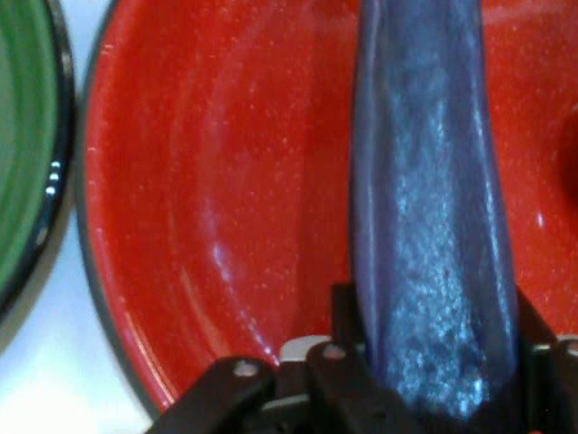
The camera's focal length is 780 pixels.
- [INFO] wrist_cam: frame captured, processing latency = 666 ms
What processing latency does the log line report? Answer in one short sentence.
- The log line reports a processing latency of 666 ms.
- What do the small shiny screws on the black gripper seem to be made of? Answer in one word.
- Metal
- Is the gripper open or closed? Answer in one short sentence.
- The gripper is partly open, with its jaws on either side of a long purple object.
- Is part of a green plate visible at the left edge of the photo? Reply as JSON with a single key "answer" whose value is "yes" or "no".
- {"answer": "yes"}
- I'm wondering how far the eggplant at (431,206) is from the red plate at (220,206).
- 10.0 centimeters
